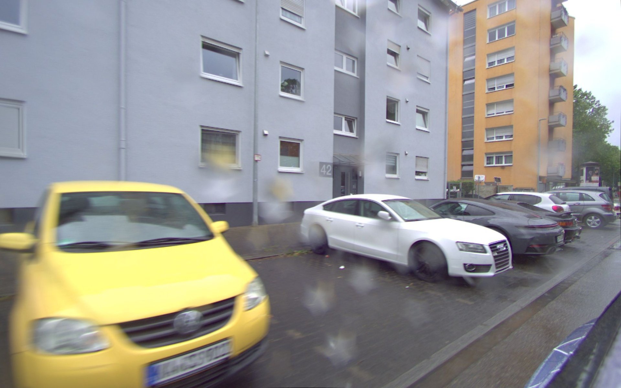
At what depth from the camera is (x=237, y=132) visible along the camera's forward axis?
10967mm

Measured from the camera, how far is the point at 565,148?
36.0 m

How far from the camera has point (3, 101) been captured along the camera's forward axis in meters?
7.20

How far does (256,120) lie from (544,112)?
35.6m

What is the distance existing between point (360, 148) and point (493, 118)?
29.0m

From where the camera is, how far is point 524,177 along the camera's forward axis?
34220 mm

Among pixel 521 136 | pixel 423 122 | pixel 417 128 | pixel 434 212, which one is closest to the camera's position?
pixel 434 212

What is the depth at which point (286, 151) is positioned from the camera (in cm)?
1508

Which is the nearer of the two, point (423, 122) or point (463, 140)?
point (423, 122)

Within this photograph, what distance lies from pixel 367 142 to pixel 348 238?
9.23m

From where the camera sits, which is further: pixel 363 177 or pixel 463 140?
pixel 463 140

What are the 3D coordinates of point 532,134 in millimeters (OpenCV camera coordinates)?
(23719, -5632, 33650)

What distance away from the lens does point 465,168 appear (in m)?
39.0

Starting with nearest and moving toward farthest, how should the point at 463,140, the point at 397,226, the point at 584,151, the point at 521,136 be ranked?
the point at 397,226
the point at 521,136
the point at 463,140
the point at 584,151

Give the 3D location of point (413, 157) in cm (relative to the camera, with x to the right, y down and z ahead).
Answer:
(589, -173, 1769)

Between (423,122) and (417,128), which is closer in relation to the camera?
(417,128)

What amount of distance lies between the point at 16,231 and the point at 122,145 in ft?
22.3

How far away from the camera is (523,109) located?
3426 centimetres

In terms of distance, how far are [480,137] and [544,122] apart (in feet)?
19.8

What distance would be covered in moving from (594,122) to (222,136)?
58.8 meters

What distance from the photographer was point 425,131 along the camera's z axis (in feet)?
60.6

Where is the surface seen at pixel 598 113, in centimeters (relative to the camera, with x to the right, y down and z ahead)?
(4336, -1107, 4772)

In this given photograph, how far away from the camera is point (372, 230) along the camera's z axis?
6281mm
